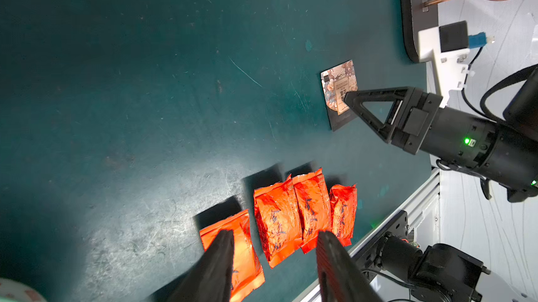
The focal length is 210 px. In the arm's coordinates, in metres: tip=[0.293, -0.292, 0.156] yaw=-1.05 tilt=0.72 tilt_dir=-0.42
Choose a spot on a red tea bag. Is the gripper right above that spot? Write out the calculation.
Red tea bag: pixel (343, 195)
Where the gripper would land: (195, 170)
Offset right in the image ≈ 0.205 m
Offset up in the image ≈ -0.063 m
Image right, in the arm's axes = (cos(yaw), sin(yaw)) = (cos(-1.05), sin(-1.05)) = (0.498, -0.867)
Image up, in the arm's axes = (-sin(yaw), cos(yaw)) = (0.867, 0.498)
Move = offset right × image right + offset up × image up = 0.205 × (0.498, -0.867) + (-0.063) × (0.867, 0.498) = (0.047, -0.209) m
New position = tip + move = (0.293, -0.292) + (0.047, -0.209) = (0.340, -0.501) m
Distance to move = √(0.047² + (-0.209)²) = 0.214 m
Lined up (within 0.02 m)? 0.214 ≥ 0.02, so no
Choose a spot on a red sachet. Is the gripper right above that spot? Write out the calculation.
Red sachet: pixel (276, 206)
Where the gripper would land: (195, 170)
Offset right in the image ≈ 0.083 m
Offset up in the image ≈ -0.049 m
Image right, in the arm's axes = (cos(yaw), sin(yaw)) = (cos(-1.05), sin(-1.05)) = (0.498, -0.867)
Image up, in the arm's axes = (-sin(yaw), cos(yaw)) = (0.867, 0.498)
Move = offset right × image right + offset up × image up = 0.083 × (0.498, -0.867) + (-0.049) × (0.867, 0.498) = (-0.001, -0.096) m
New position = tip + move = (0.293, -0.292) + (-0.001, -0.096) = (0.292, -0.388) m
Distance to move = √((-0.001)² + (-0.096)²) = 0.096 m
Lined up (within 0.02 m)? 0.096 ≥ 0.02, so no
